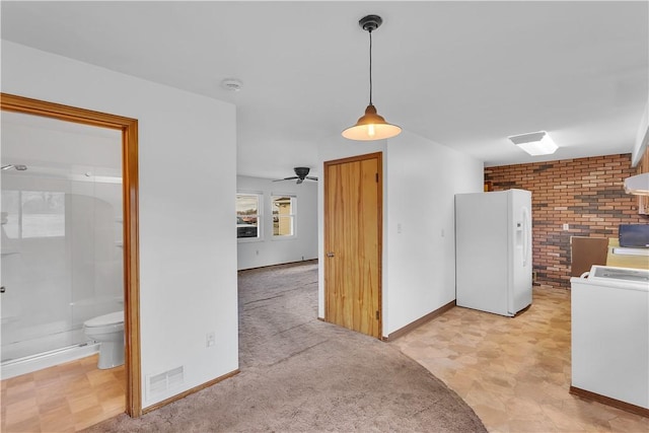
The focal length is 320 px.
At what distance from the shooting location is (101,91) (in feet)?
6.89

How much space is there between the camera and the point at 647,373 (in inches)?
88.0

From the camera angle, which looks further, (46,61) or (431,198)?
(431,198)

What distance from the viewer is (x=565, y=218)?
568 cm

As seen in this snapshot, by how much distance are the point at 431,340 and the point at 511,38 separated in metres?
2.97

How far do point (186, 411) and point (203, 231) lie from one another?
1.29 m

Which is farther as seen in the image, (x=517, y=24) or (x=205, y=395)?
(x=205, y=395)

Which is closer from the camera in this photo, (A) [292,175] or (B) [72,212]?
(B) [72,212]

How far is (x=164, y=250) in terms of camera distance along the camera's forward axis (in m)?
2.36

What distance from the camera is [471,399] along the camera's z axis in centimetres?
243

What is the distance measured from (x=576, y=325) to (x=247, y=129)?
3585 millimetres

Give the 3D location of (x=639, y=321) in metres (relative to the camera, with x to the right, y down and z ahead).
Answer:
(2.22, 0.74, 2.28)

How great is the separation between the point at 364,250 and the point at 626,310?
224 centimetres

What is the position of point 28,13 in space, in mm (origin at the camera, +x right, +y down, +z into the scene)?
(-1391, -954, 1519)

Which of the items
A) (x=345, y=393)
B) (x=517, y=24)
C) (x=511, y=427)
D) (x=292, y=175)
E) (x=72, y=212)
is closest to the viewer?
(x=517, y=24)

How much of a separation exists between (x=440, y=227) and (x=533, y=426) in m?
2.71

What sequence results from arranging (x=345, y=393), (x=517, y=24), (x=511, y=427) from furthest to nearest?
(x=345, y=393)
(x=511, y=427)
(x=517, y=24)

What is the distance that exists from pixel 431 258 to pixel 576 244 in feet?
9.62

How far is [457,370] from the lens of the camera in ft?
9.44

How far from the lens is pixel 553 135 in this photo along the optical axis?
3.96 meters

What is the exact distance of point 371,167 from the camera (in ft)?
12.0

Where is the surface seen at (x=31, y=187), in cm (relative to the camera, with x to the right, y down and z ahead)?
(-323, -32, 356)

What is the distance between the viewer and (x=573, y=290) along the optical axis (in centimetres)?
258
